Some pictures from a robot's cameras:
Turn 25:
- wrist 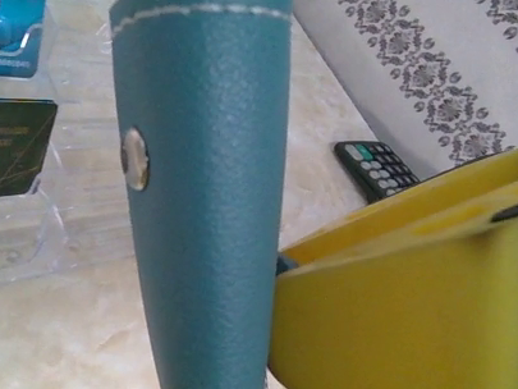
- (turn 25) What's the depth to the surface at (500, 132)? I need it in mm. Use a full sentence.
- The picture puts the surface at (500, 132) at a depth of 662 mm.
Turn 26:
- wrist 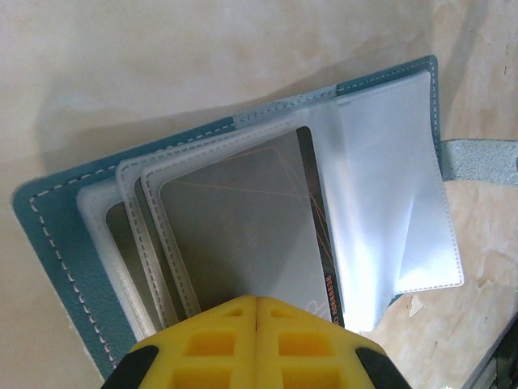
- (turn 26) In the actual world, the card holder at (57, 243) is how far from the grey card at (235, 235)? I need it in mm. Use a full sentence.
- The card holder at (57, 243) and the grey card at (235, 235) sit about 43 mm from each other.
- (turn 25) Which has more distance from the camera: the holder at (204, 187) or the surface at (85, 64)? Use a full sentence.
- Given the surface at (85, 64) and the holder at (204, 187), the farther one from the lens is the surface at (85, 64).
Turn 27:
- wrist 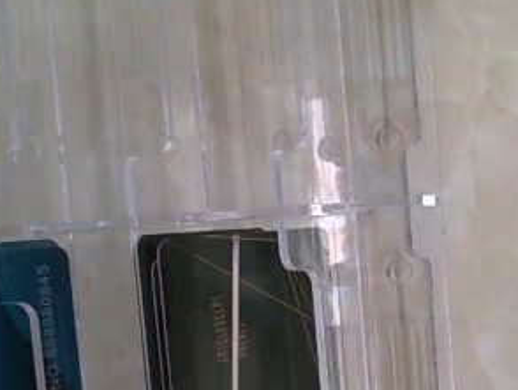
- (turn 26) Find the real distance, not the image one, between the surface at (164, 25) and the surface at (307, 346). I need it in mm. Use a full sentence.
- The Euclidean distance from the surface at (164, 25) to the surface at (307, 346) measures 89 mm.
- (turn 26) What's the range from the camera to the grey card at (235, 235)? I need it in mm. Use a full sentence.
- The depth of the grey card at (235, 235) is 89 mm.
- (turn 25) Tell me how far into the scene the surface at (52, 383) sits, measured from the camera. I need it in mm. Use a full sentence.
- The distance from the camera to the surface at (52, 383) is 228 mm.
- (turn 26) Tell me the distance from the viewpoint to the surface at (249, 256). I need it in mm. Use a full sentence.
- The depth of the surface at (249, 256) is 93 mm.
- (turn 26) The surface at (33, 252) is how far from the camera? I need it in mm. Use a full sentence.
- Along the camera's viewing axis, the surface at (33, 252) is 72 mm out.
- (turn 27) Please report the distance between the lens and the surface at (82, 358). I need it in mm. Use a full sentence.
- From where the picture was taken, the surface at (82, 358) is about 148 mm away.
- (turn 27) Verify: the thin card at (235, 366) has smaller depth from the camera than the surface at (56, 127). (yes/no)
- Yes
